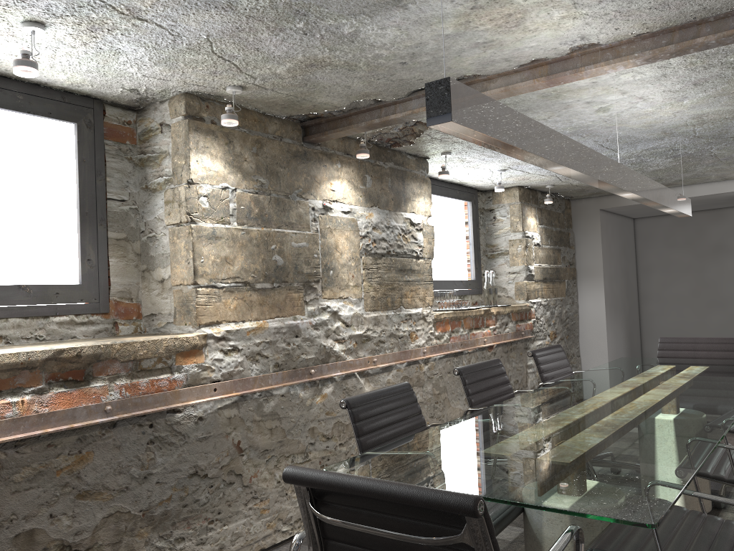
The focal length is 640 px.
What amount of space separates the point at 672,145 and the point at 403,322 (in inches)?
88.1

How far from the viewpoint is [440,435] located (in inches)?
86.8

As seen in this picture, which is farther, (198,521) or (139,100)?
(139,100)

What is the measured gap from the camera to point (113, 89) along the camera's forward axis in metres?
2.76

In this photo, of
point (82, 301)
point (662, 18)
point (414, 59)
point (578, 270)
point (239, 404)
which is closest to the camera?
point (662, 18)

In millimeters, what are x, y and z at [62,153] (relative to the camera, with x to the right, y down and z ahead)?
(-1322, -526, 2754)

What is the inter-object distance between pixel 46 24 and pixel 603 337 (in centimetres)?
596

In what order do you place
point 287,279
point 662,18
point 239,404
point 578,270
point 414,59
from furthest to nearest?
point 578,270 > point 287,279 > point 239,404 > point 414,59 > point 662,18

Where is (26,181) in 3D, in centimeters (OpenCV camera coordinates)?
(-141, -39, 263)

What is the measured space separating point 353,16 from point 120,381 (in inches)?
63.4

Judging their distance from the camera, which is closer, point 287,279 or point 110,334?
point 110,334

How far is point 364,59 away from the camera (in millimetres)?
2547

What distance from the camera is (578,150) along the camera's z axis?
2351 mm

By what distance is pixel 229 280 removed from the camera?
2.96 meters

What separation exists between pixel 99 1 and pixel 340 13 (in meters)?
0.75

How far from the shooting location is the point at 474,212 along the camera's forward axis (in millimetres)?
5795

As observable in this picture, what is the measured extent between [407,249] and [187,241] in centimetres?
172

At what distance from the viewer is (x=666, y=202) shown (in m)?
3.51

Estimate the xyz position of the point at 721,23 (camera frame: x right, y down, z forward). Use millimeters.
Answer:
(1274, -906, 2285)

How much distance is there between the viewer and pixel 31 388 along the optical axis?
2205 mm

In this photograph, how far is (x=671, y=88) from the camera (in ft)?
10.2

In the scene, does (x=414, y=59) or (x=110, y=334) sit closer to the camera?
(x=414, y=59)

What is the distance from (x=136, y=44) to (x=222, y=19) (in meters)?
0.38
